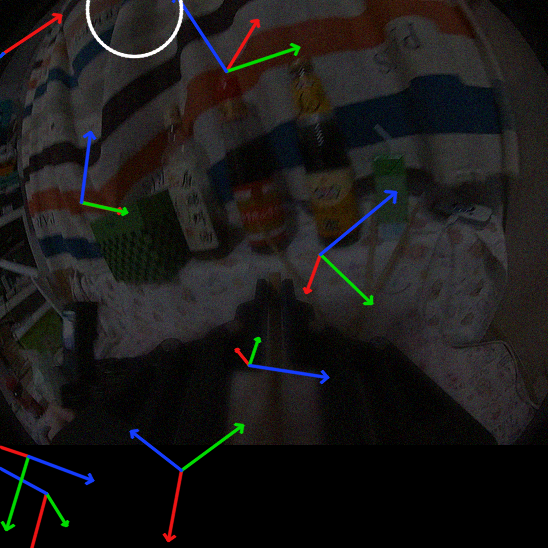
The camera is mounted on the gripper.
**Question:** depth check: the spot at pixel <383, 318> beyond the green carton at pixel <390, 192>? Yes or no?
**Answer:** No

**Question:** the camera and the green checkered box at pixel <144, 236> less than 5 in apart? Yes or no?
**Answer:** No

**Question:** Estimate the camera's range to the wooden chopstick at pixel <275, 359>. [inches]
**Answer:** 4.2

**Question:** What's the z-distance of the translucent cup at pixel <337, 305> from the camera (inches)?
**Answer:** 10.3

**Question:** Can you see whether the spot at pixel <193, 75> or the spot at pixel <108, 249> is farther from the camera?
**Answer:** spot at pixel <108, 249>

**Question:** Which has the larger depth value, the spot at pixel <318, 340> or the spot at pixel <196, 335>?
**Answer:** spot at pixel <196, 335>

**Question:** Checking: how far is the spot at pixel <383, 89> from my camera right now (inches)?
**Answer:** 8.6

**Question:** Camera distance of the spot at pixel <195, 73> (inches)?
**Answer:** 9.5

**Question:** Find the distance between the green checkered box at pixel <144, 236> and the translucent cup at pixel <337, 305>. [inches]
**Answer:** 11.6

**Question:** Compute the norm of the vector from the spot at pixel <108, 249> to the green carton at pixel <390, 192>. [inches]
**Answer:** 18.5

